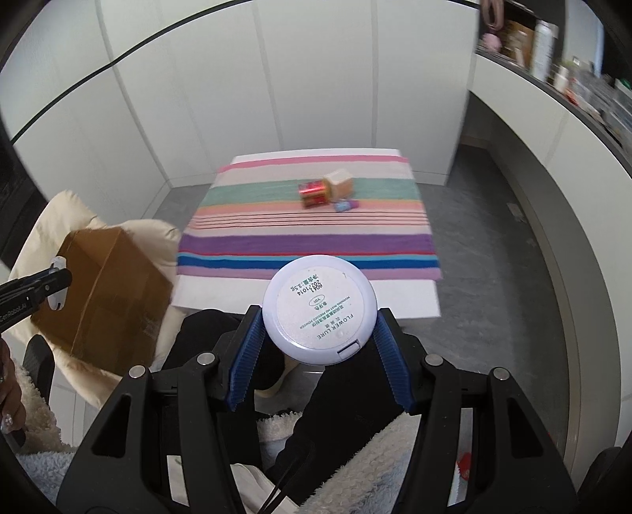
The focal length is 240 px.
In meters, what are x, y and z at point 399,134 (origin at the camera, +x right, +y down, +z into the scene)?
(0.402, -0.560, 1.039)

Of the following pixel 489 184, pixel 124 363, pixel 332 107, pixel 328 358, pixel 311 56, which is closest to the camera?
pixel 328 358

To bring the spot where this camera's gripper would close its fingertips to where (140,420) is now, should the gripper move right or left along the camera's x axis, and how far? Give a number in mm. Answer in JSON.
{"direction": "left", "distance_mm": 49}

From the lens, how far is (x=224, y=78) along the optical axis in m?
0.866

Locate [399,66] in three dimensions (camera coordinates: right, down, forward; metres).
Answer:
(0.346, -0.764, 0.758)

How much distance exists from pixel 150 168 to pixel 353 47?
136.8cm

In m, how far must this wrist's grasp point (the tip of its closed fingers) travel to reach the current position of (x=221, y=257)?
0.442

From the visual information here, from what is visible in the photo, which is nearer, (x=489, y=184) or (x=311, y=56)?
(x=311, y=56)

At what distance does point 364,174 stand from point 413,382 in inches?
24.81

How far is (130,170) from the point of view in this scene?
3.530 ft

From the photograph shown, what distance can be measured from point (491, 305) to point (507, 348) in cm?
20.2

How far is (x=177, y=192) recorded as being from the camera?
1443 mm

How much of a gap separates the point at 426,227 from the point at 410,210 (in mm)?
61

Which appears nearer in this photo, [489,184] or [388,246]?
[388,246]

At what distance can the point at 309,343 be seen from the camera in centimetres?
10.0

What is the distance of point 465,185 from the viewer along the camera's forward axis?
4.031ft

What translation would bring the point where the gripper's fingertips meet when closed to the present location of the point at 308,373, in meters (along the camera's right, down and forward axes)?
(-0.029, 0.388, 0.634)

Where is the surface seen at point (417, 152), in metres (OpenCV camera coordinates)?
(0.516, -0.499, 1.102)

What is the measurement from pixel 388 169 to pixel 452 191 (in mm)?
801

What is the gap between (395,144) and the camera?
108.9 cm

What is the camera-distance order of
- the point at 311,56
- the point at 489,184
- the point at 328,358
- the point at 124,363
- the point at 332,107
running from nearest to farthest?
the point at 328,358
the point at 124,363
the point at 311,56
the point at 332,107
the point at 489,184

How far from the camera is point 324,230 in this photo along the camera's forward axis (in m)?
0.531

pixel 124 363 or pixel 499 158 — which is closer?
pixel 124 363

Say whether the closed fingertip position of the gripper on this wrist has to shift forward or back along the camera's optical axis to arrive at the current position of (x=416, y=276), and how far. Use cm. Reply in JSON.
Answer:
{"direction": "forward", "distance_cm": 31.7}

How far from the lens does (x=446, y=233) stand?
104.1 cm

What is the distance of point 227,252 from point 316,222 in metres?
0.214

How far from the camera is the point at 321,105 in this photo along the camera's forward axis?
97.2cm
